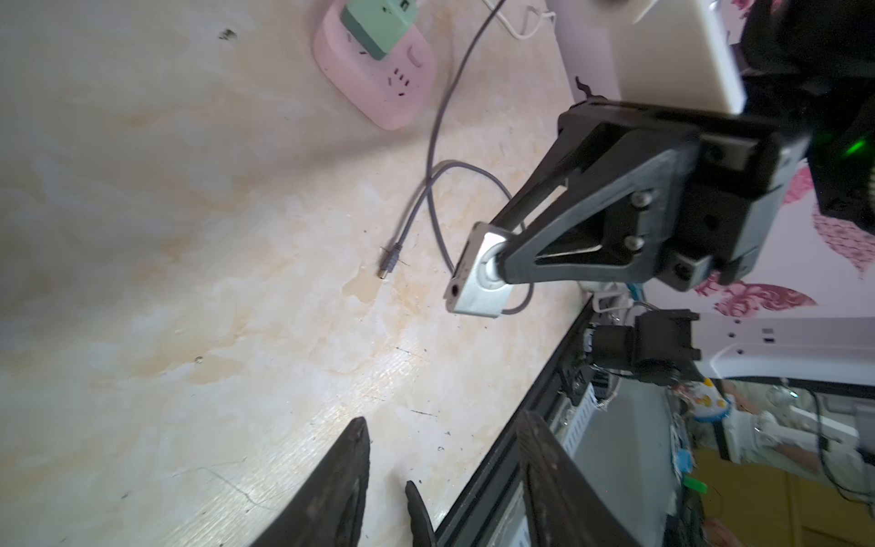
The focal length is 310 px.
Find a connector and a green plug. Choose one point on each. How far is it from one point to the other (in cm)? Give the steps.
Connector: at (390, 260), depth ≈ 26.5 cm
Green plug: at (378, 21), depth ≈ 23.1 cm
Gap across the image ≈ 16.9 cm
Depth gap = 26.5 − 23.1 = 3.4 cm
Distance = √(gap across the image² + depth gap²) = √(16.9² + 3.4²) = 17.2 cm
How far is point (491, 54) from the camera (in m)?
0.42
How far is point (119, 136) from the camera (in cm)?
17.0
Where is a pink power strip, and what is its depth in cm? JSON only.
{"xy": [387, 86], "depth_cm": 26.2}
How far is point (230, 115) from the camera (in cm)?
20.7
